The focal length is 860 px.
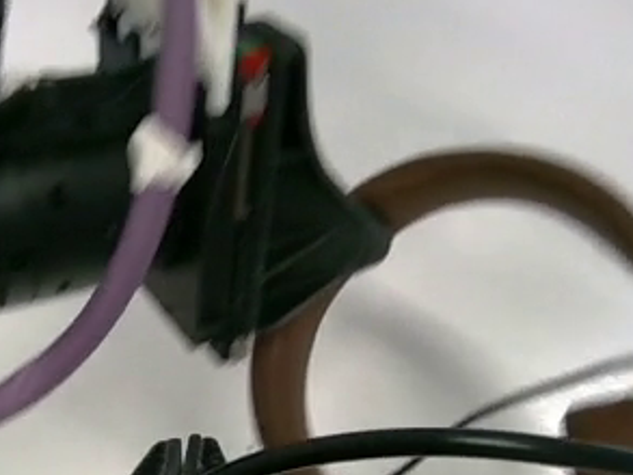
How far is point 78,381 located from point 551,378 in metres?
0.234

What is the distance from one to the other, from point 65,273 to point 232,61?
0.071 meters

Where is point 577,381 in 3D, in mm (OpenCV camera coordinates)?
(119, 66, 401)

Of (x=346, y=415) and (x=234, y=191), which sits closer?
(x=234, y=191)

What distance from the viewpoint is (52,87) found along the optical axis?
22.6 centimetres

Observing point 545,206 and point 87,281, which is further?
point 545,206

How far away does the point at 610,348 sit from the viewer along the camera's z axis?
0.411 metres

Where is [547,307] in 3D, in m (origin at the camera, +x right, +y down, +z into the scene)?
(0.109, 0.035, 0.422)

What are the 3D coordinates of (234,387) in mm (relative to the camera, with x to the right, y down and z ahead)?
(-41, 75, 421)

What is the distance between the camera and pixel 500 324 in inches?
16.56

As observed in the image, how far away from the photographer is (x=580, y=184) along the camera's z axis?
0.924 feet

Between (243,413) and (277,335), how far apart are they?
115 mm

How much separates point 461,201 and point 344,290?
13.9 centimetres

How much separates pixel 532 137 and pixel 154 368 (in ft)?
0.742

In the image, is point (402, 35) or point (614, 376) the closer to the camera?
point (614, 376)

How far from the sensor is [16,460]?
41.5 centimetres

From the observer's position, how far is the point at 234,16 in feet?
0.701

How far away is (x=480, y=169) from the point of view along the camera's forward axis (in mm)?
297

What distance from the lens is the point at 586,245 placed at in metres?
0.433

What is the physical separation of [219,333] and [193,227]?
42 millimetres

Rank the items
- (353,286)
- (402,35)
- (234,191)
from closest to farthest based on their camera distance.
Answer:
(234,191)
(353,286)
(402,35)

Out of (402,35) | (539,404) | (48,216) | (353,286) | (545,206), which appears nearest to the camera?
(48,216)

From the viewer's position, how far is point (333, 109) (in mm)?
478
